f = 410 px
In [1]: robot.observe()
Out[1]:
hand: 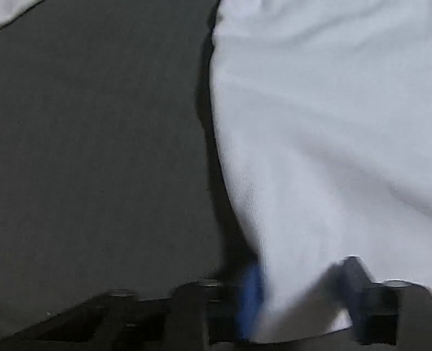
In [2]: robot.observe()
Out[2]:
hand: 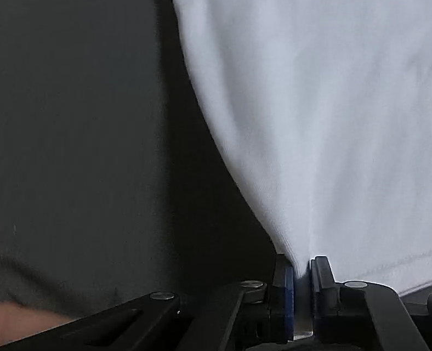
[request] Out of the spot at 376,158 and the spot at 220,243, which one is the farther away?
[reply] spot at 220,243
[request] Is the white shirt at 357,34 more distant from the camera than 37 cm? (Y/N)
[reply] N
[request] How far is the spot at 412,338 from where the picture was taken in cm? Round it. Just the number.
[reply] 7
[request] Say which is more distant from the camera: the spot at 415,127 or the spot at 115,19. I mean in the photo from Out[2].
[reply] spot at 115,19
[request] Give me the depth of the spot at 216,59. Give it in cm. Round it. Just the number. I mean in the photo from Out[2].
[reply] 20
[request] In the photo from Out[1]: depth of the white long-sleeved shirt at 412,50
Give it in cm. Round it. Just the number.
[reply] 23
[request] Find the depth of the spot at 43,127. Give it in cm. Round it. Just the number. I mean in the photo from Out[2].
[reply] 23
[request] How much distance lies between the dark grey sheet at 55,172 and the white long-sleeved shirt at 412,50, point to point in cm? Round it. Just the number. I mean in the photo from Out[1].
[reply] 22
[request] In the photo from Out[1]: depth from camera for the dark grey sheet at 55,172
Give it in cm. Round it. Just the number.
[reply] 20
